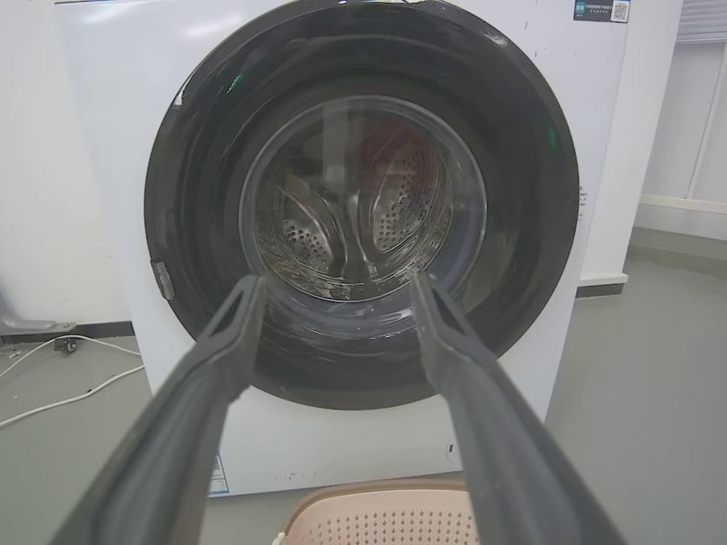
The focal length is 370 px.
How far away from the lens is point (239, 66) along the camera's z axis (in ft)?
1.104

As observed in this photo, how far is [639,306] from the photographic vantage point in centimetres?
121.1

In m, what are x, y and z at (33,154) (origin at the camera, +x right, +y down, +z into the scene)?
(-0.826, -0.297, 0.857)

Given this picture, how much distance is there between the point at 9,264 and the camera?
0.969m

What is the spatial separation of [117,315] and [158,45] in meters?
0.967

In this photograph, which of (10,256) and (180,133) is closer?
(180,133)

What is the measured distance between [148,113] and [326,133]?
18.8 cm

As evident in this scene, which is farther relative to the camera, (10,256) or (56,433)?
(10,256)

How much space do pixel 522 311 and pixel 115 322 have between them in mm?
1131

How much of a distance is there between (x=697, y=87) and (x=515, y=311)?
172.6 centimetres

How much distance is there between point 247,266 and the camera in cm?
45.7

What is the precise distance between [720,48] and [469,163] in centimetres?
176.1

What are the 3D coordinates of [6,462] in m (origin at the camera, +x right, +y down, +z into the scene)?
(-0.718, 0.385, 0.691)

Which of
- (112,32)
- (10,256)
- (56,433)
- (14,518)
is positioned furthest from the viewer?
(10,256)

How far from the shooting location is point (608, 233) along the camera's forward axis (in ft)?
3.921

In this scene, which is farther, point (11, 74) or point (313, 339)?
point (11, 74)

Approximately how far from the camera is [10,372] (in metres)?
0.949

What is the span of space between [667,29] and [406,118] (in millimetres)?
1058

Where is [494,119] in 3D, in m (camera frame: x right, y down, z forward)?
(0.138, -0.163, 0.390)

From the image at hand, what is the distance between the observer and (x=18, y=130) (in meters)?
0.829

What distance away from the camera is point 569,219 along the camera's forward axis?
43.3 centimetres

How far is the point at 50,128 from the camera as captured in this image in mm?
838

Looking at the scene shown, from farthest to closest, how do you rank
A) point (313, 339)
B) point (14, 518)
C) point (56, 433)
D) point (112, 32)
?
point (56, 433) → point (14, 518) → point (313, 339) → point (112, 32)
